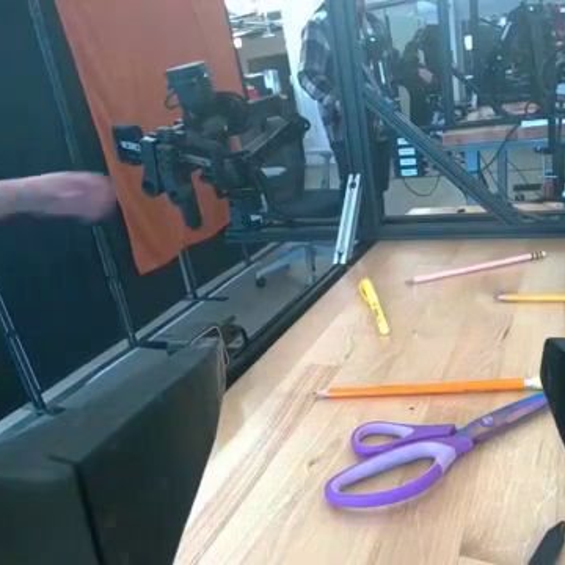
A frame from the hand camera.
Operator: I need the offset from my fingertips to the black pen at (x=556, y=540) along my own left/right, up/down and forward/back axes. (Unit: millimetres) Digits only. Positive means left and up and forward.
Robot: [-104, -168, 108]
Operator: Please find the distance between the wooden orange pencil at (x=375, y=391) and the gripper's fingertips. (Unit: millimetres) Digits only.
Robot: 325
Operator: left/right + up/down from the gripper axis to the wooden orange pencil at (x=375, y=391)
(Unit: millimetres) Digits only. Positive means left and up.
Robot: [-18, -180]
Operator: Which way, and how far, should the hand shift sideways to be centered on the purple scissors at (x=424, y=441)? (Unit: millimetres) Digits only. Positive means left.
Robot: -46
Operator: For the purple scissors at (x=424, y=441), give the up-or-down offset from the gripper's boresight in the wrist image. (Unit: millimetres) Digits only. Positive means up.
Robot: -168
